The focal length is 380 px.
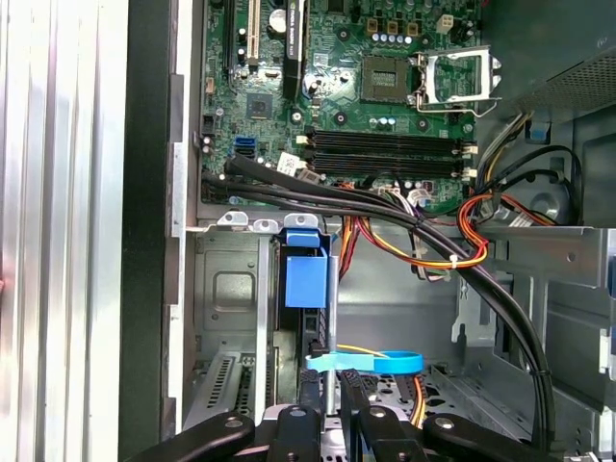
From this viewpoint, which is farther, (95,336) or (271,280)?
(95,336)

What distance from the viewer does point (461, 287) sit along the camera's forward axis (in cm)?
30.6

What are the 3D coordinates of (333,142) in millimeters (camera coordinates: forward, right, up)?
(330, 22, 80)

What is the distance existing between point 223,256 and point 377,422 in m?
0.260

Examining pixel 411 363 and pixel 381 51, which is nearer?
pixel 411 363

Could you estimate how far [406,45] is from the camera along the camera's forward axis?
0.339 m

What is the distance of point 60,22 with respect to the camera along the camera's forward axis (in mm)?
326

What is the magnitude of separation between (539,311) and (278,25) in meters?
0.301

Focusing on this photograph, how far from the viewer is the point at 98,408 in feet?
1.115

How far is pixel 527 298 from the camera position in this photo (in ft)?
0.887

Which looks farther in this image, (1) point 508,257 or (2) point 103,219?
(2) point 103,219

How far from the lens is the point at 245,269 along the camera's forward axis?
345 mm

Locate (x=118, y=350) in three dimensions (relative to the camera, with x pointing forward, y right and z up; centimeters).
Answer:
(17.1, -8.6, -5.2)

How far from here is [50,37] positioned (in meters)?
0.325

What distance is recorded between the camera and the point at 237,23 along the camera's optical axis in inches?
12.65

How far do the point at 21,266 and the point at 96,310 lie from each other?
7.5cm

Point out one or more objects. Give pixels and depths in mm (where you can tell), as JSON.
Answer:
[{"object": "disk", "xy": [306, 281], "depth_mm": 195}, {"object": "drive cage", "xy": [232, 290], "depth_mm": 344}, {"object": "blue cable", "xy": [371, 362]}, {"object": "motherboard", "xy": [385, 144], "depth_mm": 334}]

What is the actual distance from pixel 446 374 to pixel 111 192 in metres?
0.347
